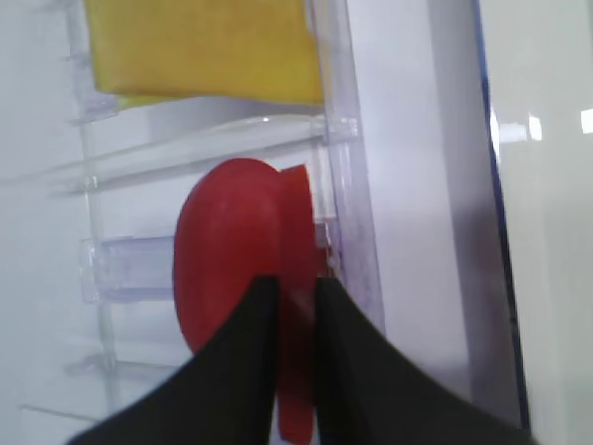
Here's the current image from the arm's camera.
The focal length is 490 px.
(1) Point to a red tomato slice. Format: JSON
Solution: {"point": [296, 382]}
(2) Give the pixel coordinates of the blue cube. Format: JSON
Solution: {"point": null}
